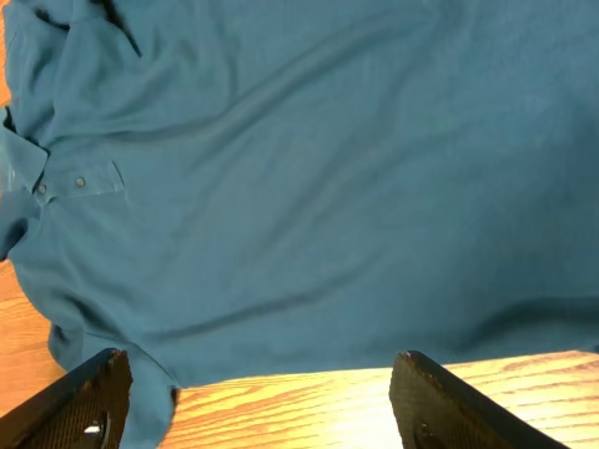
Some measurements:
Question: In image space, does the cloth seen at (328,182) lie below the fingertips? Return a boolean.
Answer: False.

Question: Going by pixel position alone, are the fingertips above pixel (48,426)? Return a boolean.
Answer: True.

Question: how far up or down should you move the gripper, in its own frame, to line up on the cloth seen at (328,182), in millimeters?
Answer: For the arm to point straight at the cloth seen at (328,182), its up/down shift in gripper coordinates is 44 mm down.

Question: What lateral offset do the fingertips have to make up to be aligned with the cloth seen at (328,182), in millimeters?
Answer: The left-right offset of the cloth seen at (328,182) with respect to the end effector is 58 mm right.

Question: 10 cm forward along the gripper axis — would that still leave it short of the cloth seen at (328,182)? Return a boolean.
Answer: True

